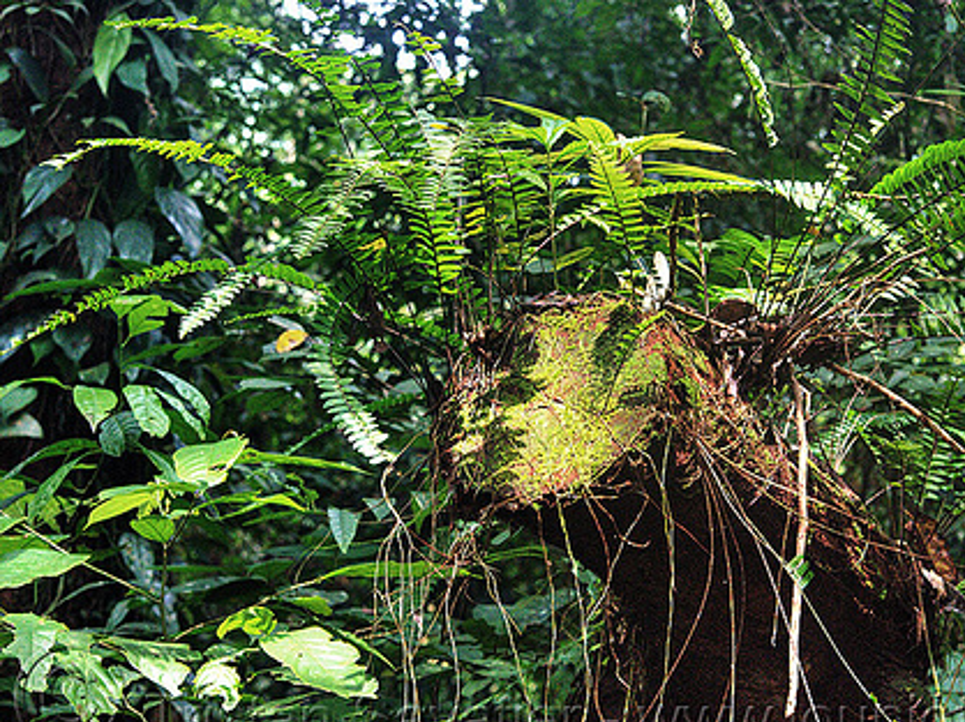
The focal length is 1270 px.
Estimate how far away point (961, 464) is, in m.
1.882
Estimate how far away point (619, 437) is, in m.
1.531
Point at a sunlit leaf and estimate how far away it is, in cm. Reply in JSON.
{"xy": [322, 660], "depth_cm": 159.3}
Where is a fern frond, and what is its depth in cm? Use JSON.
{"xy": [202, 158], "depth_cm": 183.9}
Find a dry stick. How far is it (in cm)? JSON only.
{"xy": [799, 543], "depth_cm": 149.5}
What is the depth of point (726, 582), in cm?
161.4
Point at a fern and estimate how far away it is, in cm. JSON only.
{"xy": [121, 291], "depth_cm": 197.5}
